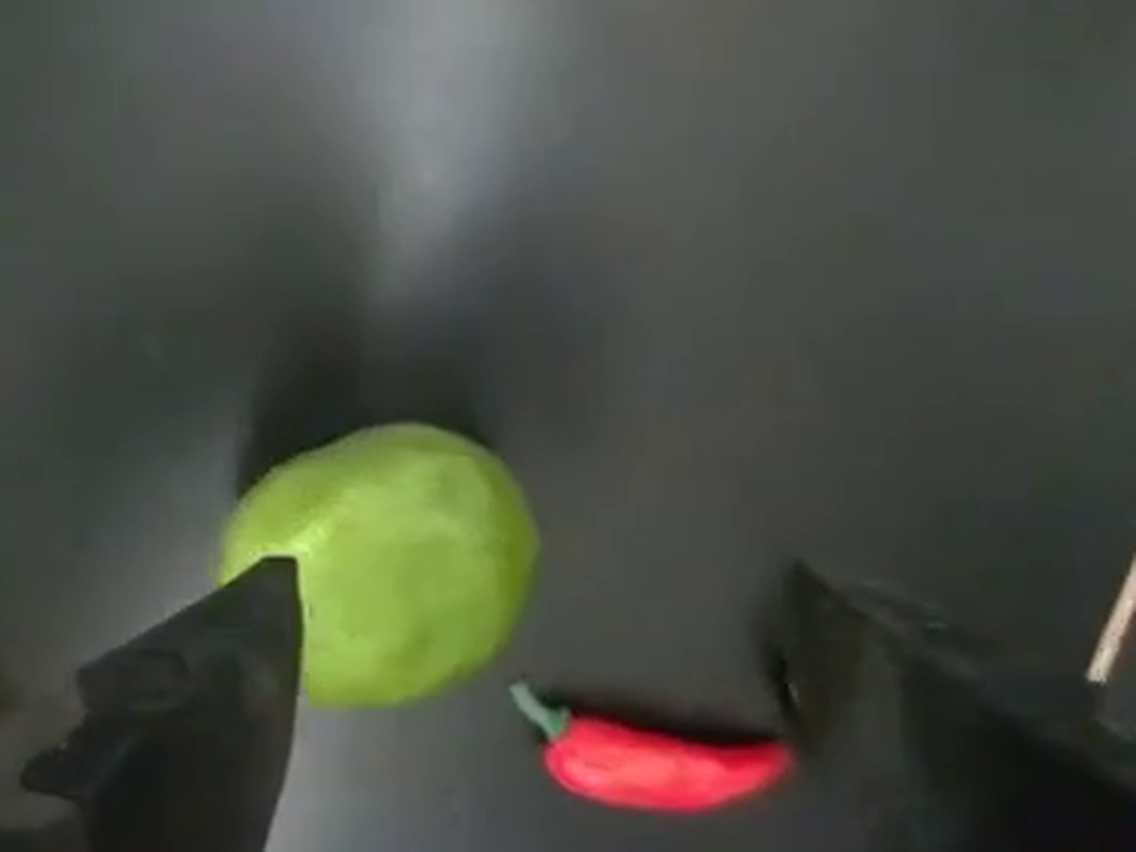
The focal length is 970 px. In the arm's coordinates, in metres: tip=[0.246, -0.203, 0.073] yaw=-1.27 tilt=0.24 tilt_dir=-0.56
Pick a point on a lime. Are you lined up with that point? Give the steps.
Lime: pixel (382, 556)
Spot straight below the gripper: (481, 507)
Offset right in the picture ≈ -0.015 m
Offset up in the picture ≈ -0.006 m
Picture right, in the arm's axes = (cos(yaw), sin(yaw)) = (cos(-1.27), sin(-1.27)) = (0.296, -0.955)
Picture up, in the arm's axes = (-sin(yaw), cos(yaw)) = (0.955, 0.296)
Move = offset right * picture right + offset up * picture up = -0.015 * (0.296, -0.955) + (-0.006) * (0.955, 0.296) = (-0.010, 0.013) m
New position = tip + move = (0.246, -0.203) + (-0.010, 0.013) = (0.236, -0.190) m
Length of the move = sqrt((-0.010)^2 + 0.013^2) = 0.016 m
Lined up (within 0.02 m)? 0.016 < 0.02, so yes
